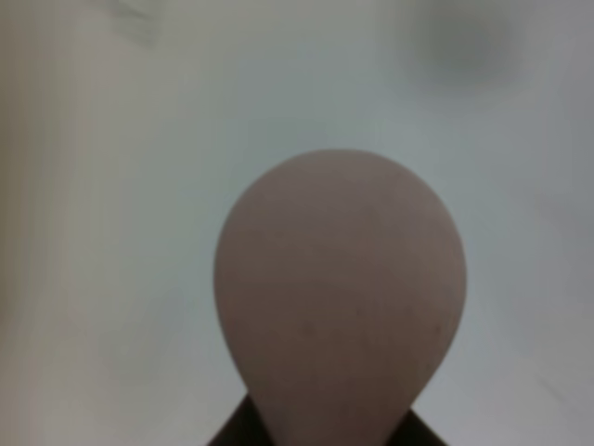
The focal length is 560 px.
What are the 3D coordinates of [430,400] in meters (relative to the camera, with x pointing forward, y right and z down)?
(0.270, 0.065, 0.083)

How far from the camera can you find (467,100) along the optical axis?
0.875 ft

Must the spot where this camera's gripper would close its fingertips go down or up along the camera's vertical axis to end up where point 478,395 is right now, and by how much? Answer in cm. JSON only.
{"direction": "down", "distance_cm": 4.8}

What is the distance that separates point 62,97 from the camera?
0.327m

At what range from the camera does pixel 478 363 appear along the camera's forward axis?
264 mm

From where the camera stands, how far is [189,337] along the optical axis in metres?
0.315

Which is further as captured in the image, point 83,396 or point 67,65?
point 67,65

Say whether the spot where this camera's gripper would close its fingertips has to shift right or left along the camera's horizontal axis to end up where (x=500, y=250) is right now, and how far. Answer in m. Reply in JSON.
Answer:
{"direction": "right", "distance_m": 0.091}

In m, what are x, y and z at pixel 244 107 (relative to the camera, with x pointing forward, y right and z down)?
(0.305, -0.027, -0.065)

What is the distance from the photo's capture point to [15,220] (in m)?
0.330

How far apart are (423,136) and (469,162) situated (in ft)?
0.082

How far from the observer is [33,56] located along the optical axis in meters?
0.318

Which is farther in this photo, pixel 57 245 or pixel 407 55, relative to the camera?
pixel 57 245

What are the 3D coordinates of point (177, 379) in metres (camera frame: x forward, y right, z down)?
(0.317, -0.066, 0.086)

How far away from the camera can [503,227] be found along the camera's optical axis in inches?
10.29

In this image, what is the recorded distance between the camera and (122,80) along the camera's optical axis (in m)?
0.329

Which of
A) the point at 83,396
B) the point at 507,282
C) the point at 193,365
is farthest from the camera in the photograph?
the point at 193,365

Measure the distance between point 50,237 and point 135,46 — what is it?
0.124 metres

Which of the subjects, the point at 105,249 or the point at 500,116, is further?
the point at 105,249

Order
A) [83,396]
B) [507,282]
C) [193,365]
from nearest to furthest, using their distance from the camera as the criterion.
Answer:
[83,396] → [507,282] → [193,365]

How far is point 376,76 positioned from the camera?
281 mm

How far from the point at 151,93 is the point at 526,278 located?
0.223 metres

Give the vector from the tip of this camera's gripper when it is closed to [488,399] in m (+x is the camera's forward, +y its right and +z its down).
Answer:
(0.142, 0.085, 0.049)

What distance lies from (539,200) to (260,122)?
0.474 feet

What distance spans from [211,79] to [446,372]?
0.197 m

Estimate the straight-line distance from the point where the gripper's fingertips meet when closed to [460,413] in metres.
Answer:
0.174

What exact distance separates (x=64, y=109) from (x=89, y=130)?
1.8 centimetres
